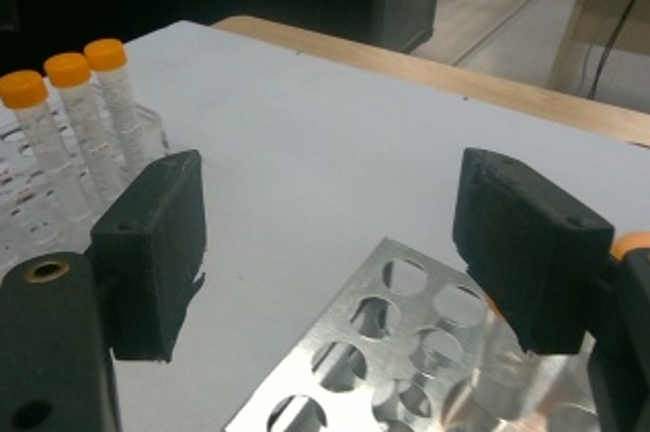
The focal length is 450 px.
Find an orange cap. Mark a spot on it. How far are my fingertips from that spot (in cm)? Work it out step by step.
Where the fingertips would meet: at (333, 212), depth ≈ 11.2 cm
Orange cap: at (23, 91), depth ≈ 21.3 cm
Forward = object depth − fingertip depth = 21.3 − 11.2 = 10.1 cm
Right of the fingertips ≈ -14.1 cm
Down from the fingertips ≈ -5.3 cm
Total distance = √(forward² + right² + down²) = √(10.1² + (-14.1)² + (-5.3)²) = 18.1 cm
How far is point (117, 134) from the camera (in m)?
0.277
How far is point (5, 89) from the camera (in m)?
0.211
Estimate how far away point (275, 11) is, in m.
1.352
